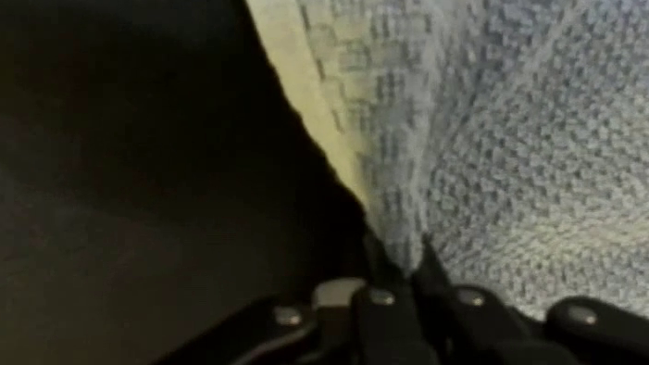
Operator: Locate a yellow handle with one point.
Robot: not visible
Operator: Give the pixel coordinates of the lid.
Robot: no lid visible
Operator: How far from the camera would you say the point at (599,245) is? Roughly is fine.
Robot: 20 centimetres
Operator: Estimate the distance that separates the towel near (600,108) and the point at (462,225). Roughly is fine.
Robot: 5 centimetres
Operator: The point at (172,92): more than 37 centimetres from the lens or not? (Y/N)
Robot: N
